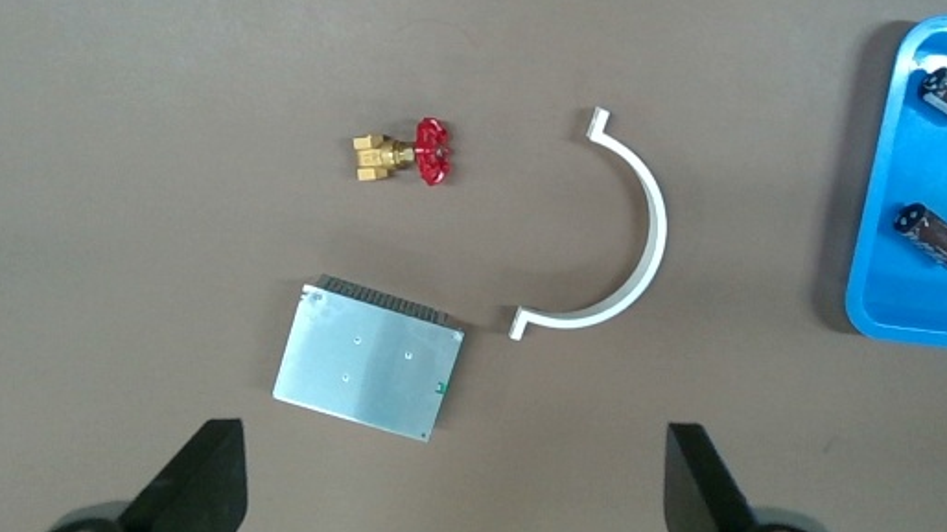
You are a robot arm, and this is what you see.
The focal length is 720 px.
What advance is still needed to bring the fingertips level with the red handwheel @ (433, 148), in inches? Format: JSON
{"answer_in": 14.9}
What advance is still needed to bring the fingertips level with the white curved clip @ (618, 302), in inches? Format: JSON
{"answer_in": 16.1}
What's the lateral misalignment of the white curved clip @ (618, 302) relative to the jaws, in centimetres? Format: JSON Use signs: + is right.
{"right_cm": 10.5}
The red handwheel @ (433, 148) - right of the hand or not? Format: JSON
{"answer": false}
